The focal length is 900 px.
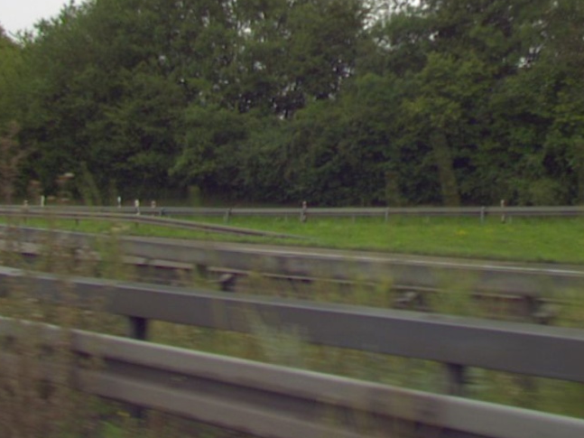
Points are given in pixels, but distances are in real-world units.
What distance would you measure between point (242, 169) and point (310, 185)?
4.64 m

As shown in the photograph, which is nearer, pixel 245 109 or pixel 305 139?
pixel 305 139

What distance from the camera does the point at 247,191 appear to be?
52917mm

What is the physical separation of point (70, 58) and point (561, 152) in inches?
1287

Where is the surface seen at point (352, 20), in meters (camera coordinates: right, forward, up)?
(3.84, 56.38, 12.21)

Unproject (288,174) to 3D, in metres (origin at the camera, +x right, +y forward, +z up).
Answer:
(-0.20, 49.71, 2.38)

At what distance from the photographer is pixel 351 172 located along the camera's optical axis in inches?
1909

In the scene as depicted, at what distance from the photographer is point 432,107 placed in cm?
4600

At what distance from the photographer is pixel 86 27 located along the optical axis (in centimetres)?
5794

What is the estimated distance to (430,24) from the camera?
4804 cm

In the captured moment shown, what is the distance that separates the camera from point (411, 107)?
4604 cm

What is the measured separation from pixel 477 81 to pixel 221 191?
55.9ft

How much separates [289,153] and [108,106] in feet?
48.8

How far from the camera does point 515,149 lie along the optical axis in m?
43.6

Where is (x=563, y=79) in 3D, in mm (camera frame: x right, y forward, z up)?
(13071, 43108, 6538)

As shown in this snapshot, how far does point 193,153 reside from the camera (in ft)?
175

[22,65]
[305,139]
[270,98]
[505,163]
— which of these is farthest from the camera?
[22,65]

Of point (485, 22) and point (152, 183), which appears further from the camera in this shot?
point (152, 183)

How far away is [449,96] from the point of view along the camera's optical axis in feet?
151

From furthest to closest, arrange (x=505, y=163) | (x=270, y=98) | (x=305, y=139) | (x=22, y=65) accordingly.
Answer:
(x=22, y=65) > (x=270, y=98) > (x=305, y=139) > (x=505, y=163)

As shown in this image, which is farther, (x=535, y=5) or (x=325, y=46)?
(x=325, y=46)

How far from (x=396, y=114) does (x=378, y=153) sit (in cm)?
237

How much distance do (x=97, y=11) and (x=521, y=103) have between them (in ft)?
94.9
